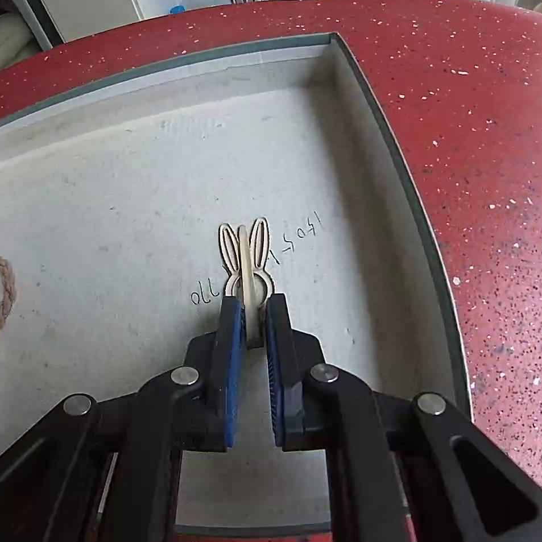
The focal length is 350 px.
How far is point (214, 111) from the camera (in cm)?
19.7
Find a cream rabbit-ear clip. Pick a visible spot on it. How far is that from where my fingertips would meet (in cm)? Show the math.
Where the fingertips would meet: pixel (252, 316), depth ≈ 12.9 cm
Cream rabbit-ear clip: pixel (245, 256), depth ≈ 14.4 cm
Forward = object depth - fingertip depth = 14.4 - 12.9 = 1.5 cm
Right of the fingertips ≈ -0.3 cm
Down from the fingertips ≈ -2.1 cm
Total distance = √(forward² + right² + down²) = √(1.5² + (-0.3)² + (-2.1)²) = 2.6 cm
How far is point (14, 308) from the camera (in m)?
0.15
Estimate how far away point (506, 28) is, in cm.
21.2
